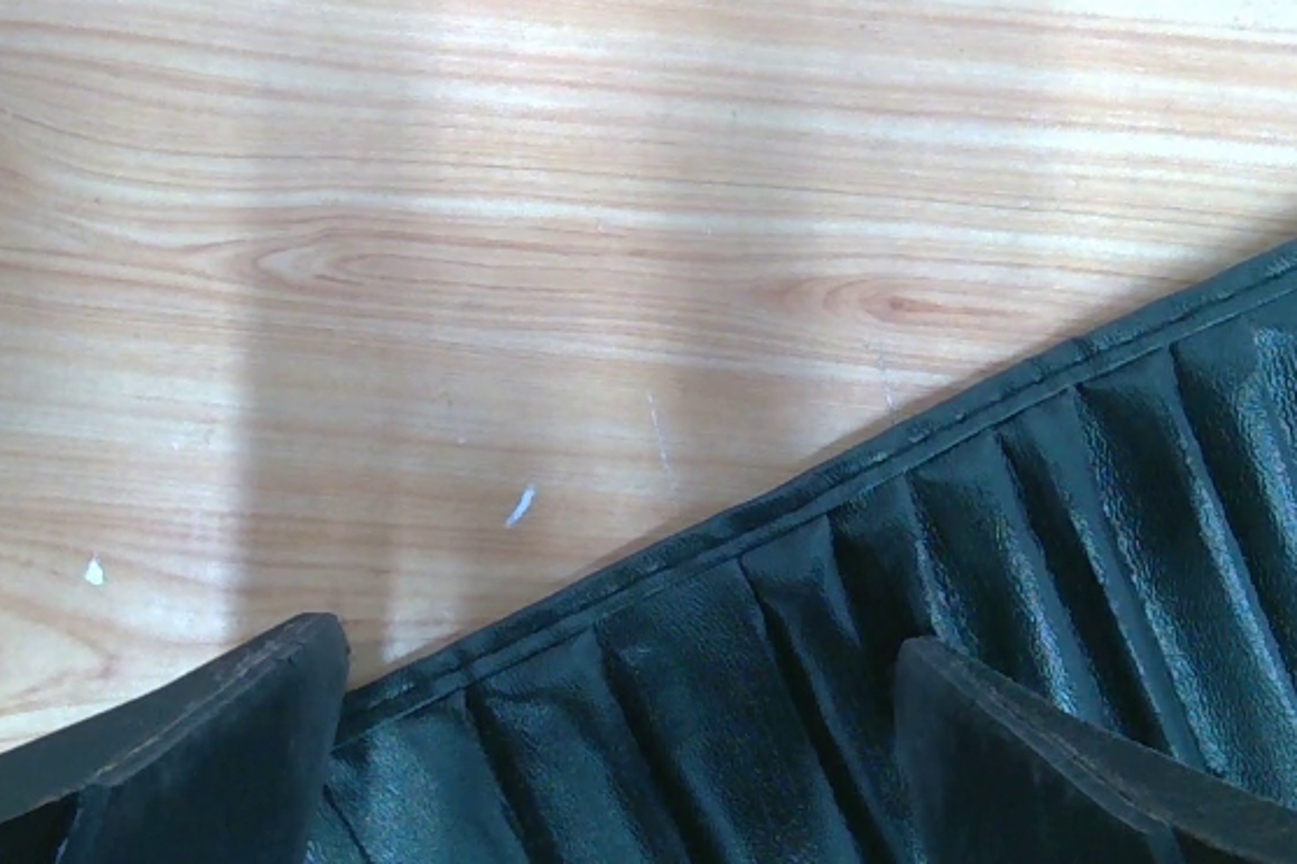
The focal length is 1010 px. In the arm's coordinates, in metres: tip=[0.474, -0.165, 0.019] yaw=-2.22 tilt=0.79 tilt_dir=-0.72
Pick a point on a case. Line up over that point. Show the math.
Case: pixel (1107, 657)
Going straight down, the gripper lands at: (615, 648)
Error right in the picture: about 0.074 m
Error up in the picture: about 0.000 m
Picture right, in the arm's axes = (cos(yaw), sin(yaw)) = (cos(-2.22), sin(-2.22)) = (-0.605, -0.797)
Picture up, in the arm's axes = (-sin(yaw), cos(yaw)) = (0.797, -0.605)
Move = error right * picture right + error up * picture up = 0.074 * (-0.605, -0.797) + 0.000 * (0.797, -0.605) = (-0.045, -0.059) m
Target = tip + move = (0.474, -0.165) + (-0.045, -0.059) = (0.429, -0.224) m
Distance to move = sqrt((-0.045)^2 + (-0.059)^2) = 0.074 m
Lined up already (within 0.02 m)? 0.074 >= 0.02, so no
